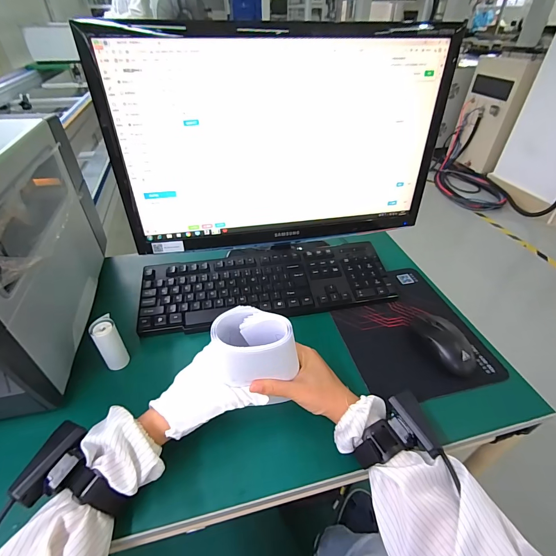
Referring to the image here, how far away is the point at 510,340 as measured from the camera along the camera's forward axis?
7.277 feet

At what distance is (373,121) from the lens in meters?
0.52

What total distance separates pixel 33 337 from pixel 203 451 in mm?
254

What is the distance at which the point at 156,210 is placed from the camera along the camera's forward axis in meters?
0.52

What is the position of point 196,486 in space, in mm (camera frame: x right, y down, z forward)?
(-94, 240, 364)

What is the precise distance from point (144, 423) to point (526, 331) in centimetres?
254.0

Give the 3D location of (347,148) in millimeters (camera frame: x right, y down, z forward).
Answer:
(119, -220, 538)

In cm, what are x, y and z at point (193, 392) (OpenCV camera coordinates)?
(-9.9, 13.3, 37.0)

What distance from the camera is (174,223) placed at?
0.54 m

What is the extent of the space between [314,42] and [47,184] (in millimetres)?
532

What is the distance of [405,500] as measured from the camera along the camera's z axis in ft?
0.99

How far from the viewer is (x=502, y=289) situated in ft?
7.66

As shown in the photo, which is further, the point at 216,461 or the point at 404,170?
the point at 404,170

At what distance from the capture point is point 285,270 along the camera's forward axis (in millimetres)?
599

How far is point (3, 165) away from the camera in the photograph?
0.36 meters

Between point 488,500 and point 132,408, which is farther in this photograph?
point 132,408

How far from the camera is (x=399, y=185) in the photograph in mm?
594

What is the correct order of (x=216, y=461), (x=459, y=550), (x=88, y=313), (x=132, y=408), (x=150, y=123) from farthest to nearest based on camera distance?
(x=88, y=313), (x=132, y=408), (x=150, y=123), (x=216, y=461), (x=459, y=550)

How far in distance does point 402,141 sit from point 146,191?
17.24 inches

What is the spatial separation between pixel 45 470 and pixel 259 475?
0.723 ft

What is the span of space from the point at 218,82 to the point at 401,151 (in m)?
0.33

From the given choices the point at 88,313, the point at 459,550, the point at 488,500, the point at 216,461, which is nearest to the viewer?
the point at 459,550
